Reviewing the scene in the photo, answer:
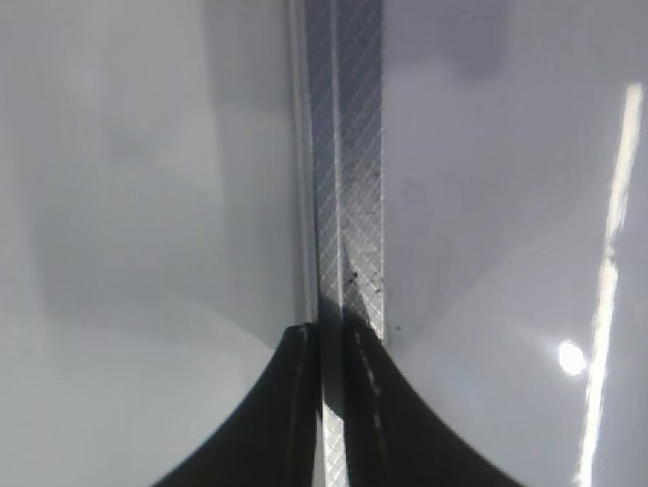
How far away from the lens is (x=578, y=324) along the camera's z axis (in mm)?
125

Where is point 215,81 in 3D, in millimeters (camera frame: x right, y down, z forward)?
(-20, -30, 95)

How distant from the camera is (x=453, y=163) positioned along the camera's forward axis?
0.351 ft

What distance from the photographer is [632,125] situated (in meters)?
0.11

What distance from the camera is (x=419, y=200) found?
0.11 metres

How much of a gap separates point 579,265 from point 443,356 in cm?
3.7

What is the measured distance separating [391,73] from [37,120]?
0.06m

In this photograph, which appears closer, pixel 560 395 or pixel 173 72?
pixel 173 72

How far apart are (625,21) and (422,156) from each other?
4.4 cm

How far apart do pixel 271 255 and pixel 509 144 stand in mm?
54

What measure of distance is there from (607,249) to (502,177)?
0.105 feet

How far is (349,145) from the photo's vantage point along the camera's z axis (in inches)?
4.00

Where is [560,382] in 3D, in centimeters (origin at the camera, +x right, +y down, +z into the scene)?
(5.8, 3.4, 13.1)

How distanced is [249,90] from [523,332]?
8.3cm

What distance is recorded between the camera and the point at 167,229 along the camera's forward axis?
105 millimetres

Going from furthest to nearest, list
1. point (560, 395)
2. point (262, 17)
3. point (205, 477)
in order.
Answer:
point (560, 395)
point (262, 17)
point (205, 477)

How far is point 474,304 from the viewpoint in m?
0.12

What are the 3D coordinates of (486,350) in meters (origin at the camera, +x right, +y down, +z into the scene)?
(0.038, 0.025, 0.124)

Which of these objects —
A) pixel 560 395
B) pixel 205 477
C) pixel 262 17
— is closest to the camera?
pixel 205 477

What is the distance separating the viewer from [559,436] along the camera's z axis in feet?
0.45

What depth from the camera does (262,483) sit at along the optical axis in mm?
64

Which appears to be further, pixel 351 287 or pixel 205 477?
pixel 351 287

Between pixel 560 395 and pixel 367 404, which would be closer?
pixel 367 404
